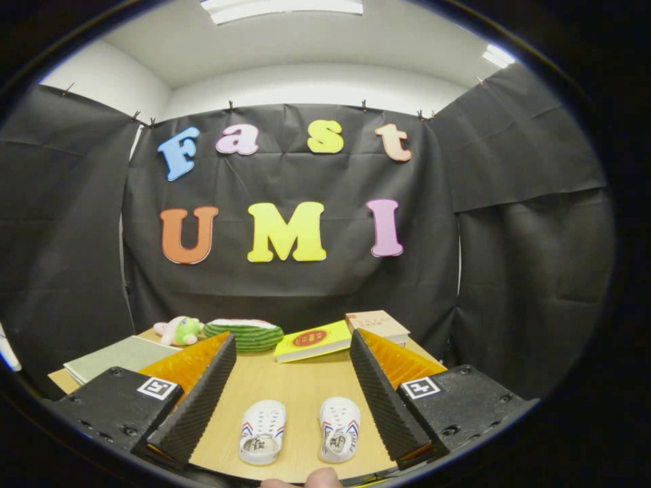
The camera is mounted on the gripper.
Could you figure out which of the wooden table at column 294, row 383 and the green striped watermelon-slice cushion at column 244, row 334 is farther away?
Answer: The green striped watermelon-slice cushion
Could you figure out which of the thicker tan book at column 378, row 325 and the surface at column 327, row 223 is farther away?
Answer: The surface at column 327, row 223
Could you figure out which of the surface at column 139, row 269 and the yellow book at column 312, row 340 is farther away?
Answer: The surface at column 139, row 269
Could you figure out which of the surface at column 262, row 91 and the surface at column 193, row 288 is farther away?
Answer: The surface at column 262, row 91
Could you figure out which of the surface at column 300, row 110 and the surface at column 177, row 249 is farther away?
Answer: The surface at column 300, row 110
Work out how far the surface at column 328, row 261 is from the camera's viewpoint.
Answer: 101.9 cm
